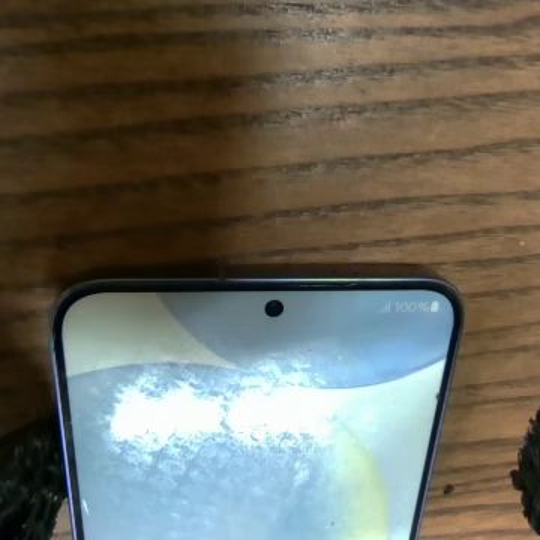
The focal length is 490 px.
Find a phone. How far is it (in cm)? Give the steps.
Position in the image: (251, 389)
Endpoints: (60, 408), (444, 408)
Span in pixels = 444 − 60 = 384 px
Physical span ≈ 7.5 cm
Distance from the camera = focal length × physical span ÷ span in pixels = 490 × 7.5 ÷ 384 = 9.6 cm
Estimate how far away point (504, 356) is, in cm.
11.0
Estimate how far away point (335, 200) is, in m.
0.088
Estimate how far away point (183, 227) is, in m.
0.084
